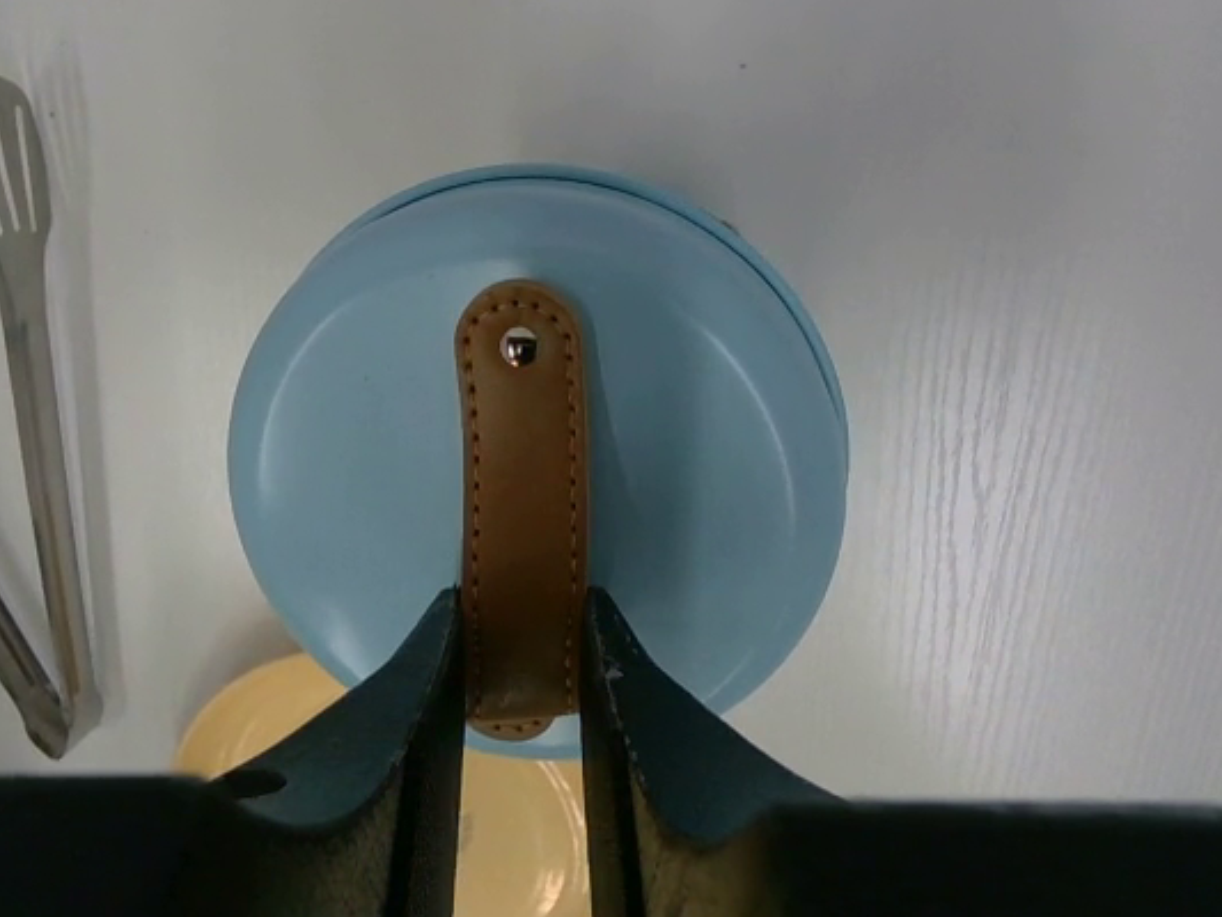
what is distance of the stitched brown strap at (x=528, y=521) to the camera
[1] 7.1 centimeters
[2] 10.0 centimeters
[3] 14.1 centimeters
[3]
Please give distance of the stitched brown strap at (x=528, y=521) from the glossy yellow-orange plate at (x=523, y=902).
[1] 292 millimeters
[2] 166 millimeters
[1]
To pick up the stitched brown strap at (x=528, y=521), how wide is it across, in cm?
1.9 centimeters
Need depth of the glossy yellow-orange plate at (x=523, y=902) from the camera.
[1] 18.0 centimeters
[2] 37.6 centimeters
[2]
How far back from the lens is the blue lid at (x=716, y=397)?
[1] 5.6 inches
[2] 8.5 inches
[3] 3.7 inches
[1]
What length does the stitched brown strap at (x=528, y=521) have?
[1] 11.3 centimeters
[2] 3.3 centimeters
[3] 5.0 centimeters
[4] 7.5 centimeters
[4]
